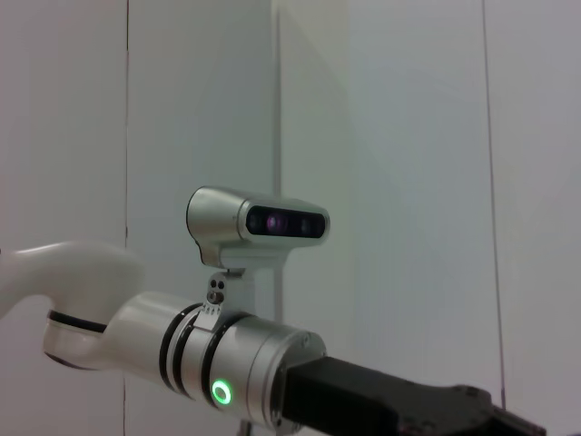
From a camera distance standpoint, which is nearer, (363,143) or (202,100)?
(363,143)

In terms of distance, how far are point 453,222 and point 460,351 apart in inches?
5.93

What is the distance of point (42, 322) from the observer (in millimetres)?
1219

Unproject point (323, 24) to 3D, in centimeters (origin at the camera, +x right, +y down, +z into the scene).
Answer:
(5.1, -36.8, 104.4)

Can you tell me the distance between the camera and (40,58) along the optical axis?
1237 mm

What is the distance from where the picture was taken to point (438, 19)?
2.253ft

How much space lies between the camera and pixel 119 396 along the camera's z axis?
124.7 cm

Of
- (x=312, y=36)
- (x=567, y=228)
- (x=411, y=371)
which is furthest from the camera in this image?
(x=312, y=36)

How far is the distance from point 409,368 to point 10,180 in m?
0.952

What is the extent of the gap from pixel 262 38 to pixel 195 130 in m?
0.286

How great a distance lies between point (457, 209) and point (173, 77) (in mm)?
874

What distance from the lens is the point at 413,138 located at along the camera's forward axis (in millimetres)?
740

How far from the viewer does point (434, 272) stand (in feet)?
2.272

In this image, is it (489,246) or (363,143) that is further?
(363,143)

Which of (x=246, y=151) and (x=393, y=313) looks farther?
(x=246, y=151)

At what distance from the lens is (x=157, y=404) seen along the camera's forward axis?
1.266 metres

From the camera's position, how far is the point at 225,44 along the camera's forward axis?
133.9cm

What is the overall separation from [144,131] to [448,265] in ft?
2.819

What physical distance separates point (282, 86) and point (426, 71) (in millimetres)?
618

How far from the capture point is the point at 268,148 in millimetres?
1343

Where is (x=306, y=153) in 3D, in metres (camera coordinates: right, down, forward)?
(0.020, -0.135, 1.127)

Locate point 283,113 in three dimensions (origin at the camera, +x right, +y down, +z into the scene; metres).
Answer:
(-0.030, -0.245, 1.277)

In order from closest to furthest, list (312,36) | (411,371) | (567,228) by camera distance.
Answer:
(567,228) → (411,371) → (312,36)
